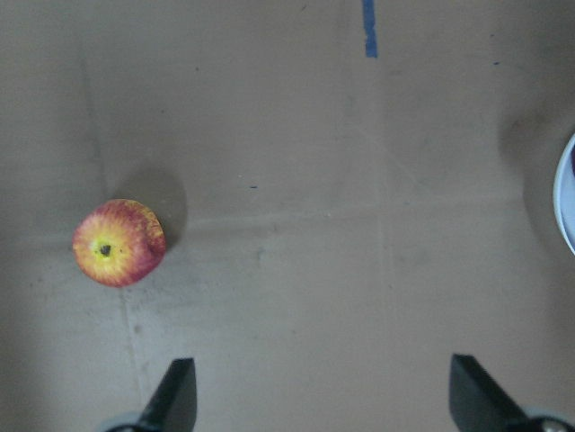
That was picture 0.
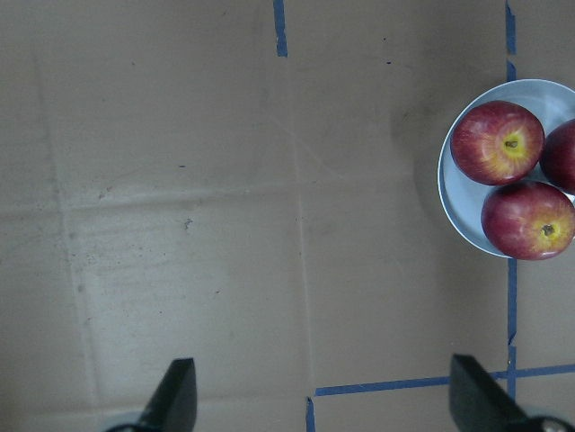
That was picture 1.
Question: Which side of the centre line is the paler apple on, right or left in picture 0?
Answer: Left.

